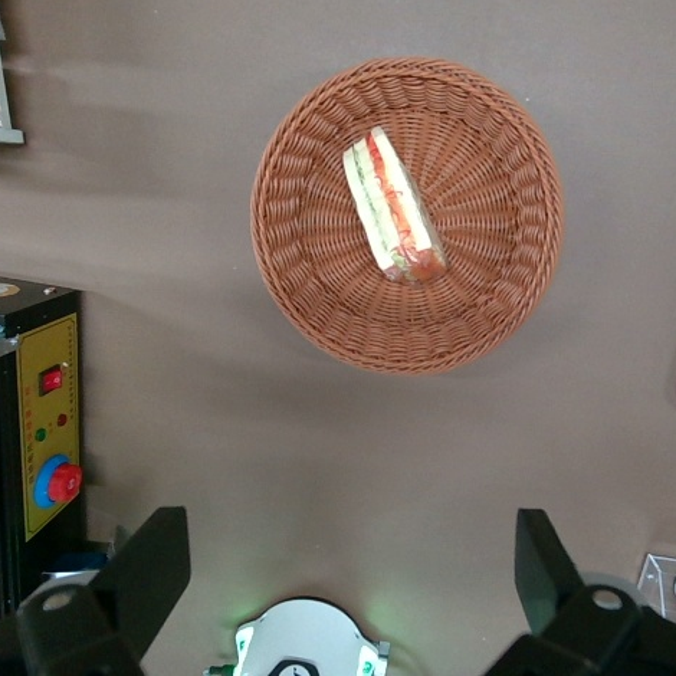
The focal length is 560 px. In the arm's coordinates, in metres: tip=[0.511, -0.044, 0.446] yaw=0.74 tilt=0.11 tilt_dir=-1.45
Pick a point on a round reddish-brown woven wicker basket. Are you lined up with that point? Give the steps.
Round reddish-brown woven wicker basket: pixel (475, 154)
Going straight down, the gripper lands at: (410, 282)
Offset right in the picture ~ 0.064 m
Offset up in the picture ~ 0.125 m
Picture right, in the arm's axes = (cos(yaw), sin(yaw)) = (cos(0.74), sin(0.74)) = (0.738, 0.674)
Picture up, in the arm's axes = (-sin(yaw), cos(yaw)) = (-0.674, 0.738)
Move = offset right * picture right + offset up * picture up = 0.064 * (0.738, 0.674) + 0.125 * (-0.674, 0.738) = (-0.037, 0.135) m
Target = tip + move = (0.511, -0.044) + (-0.037, 0.135) = (0.474, 0.091) m
Length of the move = sqrt((-0.037)**2 + 0.135**2) = 0.140 m
Lined up (within 0.02 m)? 0.140 >= 0.02, so no
